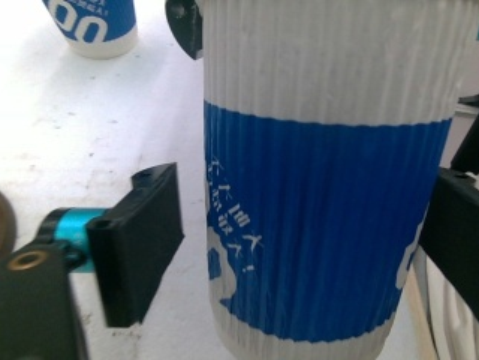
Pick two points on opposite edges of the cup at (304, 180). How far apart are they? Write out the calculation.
True size ≈ 4.9 cm
Opposite edges: (207, 180), (434, 180)
Apparent size = 434 − 207 = 227 px
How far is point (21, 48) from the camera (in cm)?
27.5
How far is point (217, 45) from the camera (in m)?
0.061
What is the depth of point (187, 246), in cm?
18.7
